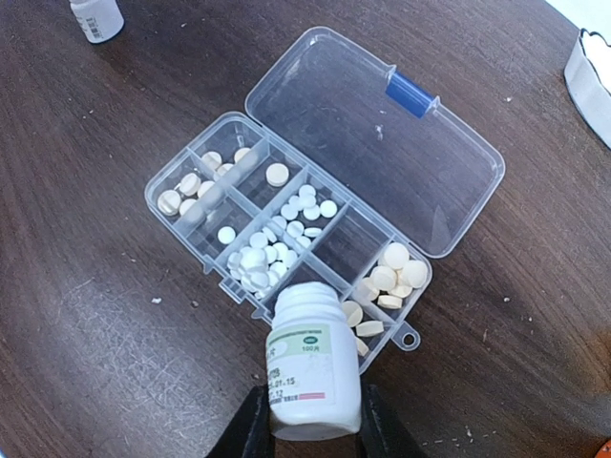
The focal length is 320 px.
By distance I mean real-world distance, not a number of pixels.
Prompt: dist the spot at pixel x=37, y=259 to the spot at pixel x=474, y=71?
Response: approx 32.0 cm

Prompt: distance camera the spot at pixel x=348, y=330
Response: Maybe 9.4 cm.

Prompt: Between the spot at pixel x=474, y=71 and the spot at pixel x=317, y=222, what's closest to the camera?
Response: It looks like the spot at pixel x=317, y=222 is nearer.

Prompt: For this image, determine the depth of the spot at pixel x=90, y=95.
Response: Roughly 17.1 cm.

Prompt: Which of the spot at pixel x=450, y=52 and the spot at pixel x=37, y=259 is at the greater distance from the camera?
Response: The spot at pixel x=450, y=52 lies farther out.

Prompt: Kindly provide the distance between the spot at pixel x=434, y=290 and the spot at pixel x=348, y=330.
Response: Around 7.7 cm.

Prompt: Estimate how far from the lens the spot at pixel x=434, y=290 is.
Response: Somewhere near 15.2 cm.

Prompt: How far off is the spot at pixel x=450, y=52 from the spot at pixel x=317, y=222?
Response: Roughly 17.8 cm in a straight line.

